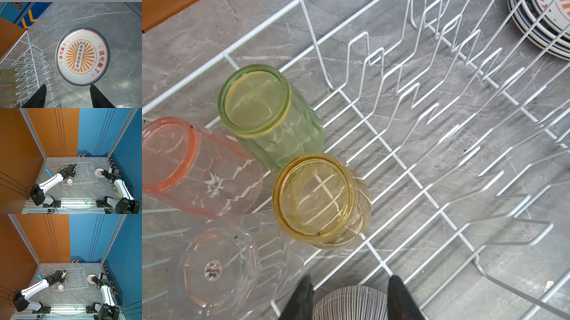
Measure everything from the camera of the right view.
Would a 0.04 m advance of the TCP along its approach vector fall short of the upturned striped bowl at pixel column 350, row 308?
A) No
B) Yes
B)

